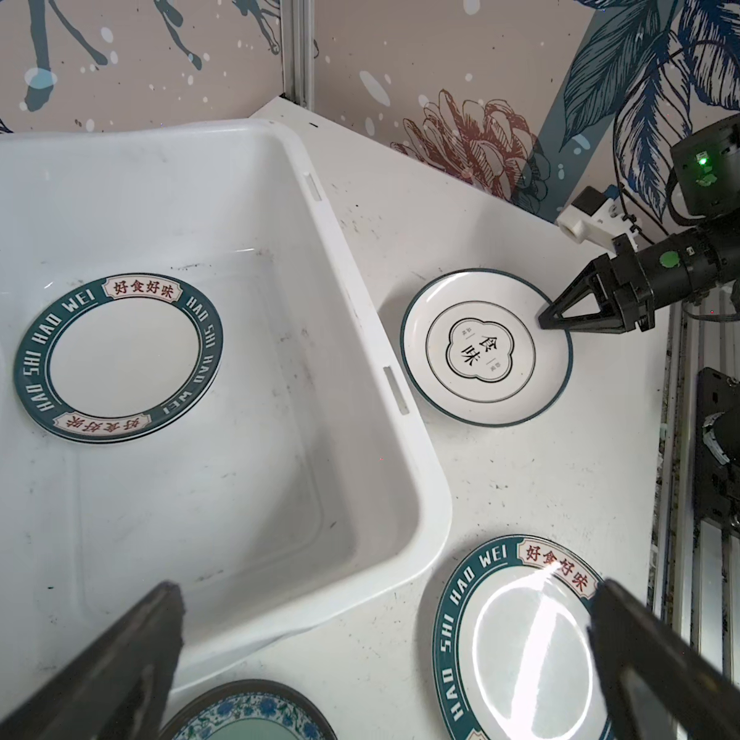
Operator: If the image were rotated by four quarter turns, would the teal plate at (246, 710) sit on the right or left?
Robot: Left.
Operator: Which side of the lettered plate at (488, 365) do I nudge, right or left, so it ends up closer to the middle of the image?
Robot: Right.
